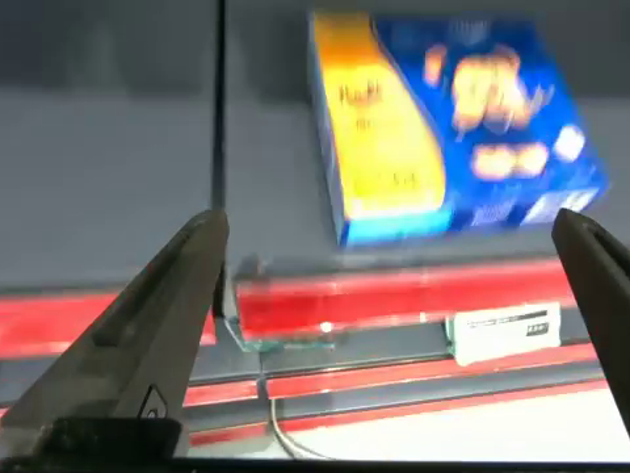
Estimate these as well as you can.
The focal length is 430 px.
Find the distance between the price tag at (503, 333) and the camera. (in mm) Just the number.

633

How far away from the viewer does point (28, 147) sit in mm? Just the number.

280

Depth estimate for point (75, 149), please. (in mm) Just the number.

282

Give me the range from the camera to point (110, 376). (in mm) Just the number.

72

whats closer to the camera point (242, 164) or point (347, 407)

point (242, 164)

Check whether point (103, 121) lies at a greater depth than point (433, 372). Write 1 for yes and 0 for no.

0

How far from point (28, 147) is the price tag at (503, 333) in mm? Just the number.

618

